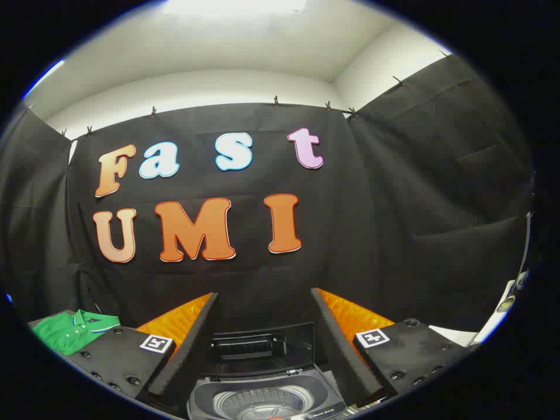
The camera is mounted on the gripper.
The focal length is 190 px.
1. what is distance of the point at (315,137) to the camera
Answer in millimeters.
1111 mm.
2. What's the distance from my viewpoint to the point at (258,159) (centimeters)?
98.0 cm.
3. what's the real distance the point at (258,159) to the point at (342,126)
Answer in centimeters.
72.1 cm.
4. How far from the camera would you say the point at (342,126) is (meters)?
1.204 m.
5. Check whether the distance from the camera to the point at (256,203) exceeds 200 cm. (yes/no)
No.
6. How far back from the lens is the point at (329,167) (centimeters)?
106.7 cm.
